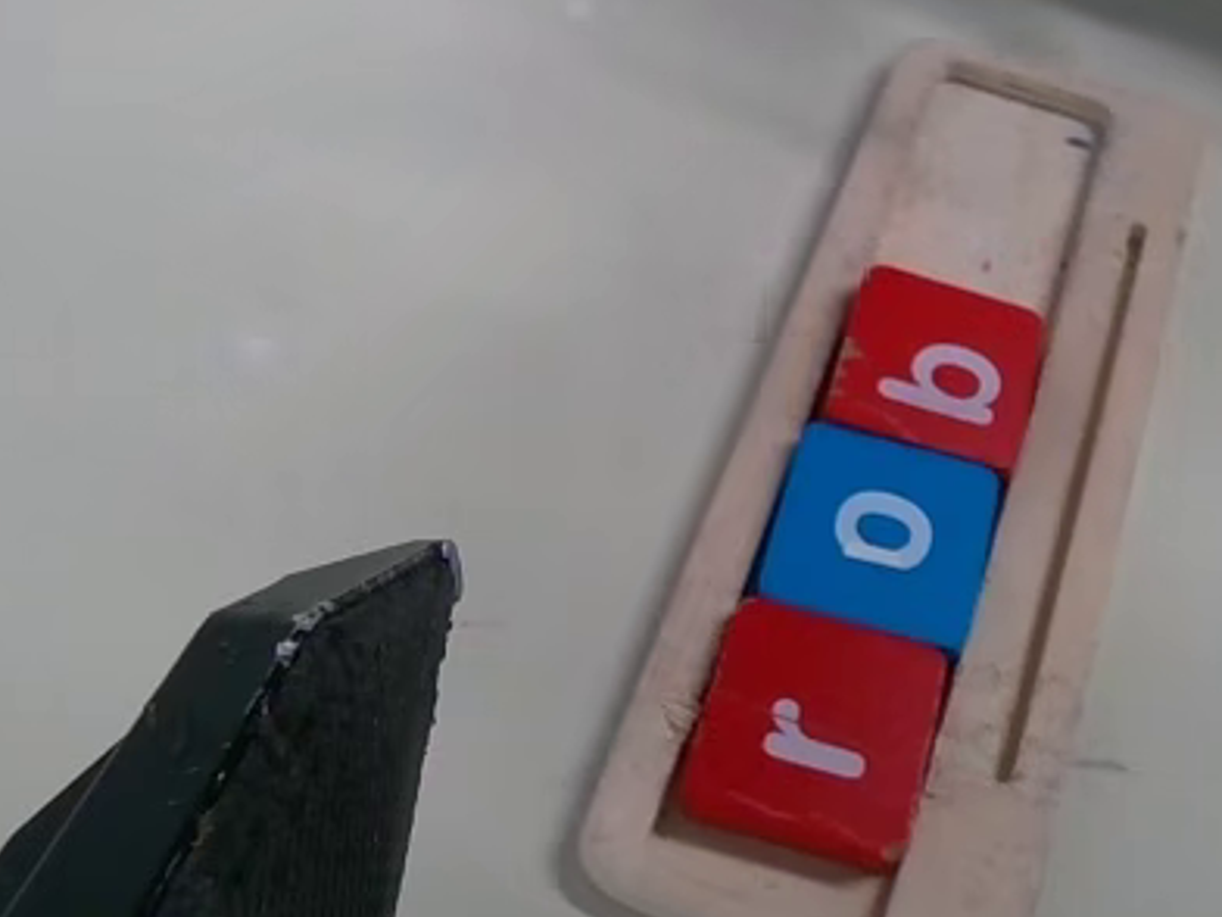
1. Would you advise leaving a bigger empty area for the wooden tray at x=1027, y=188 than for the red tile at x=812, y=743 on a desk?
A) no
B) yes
B
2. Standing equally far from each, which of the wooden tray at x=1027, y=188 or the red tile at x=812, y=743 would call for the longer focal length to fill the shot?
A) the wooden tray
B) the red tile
B
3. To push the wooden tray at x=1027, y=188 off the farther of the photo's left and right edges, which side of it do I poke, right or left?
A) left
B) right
B
